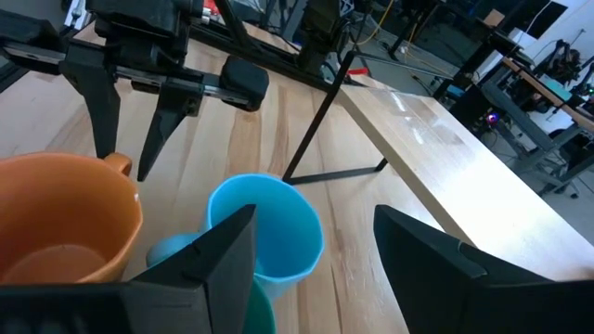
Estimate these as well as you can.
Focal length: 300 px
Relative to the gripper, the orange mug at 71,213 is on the left.
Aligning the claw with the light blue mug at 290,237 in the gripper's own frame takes 1.5 cm to the left and 8.5 cm down.
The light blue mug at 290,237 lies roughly 14.4 cm from the fingertips.
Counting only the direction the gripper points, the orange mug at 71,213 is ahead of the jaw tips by 8.8 cm.
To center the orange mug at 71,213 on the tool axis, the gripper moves 16.8 cm to the left and 4.9 cm down.
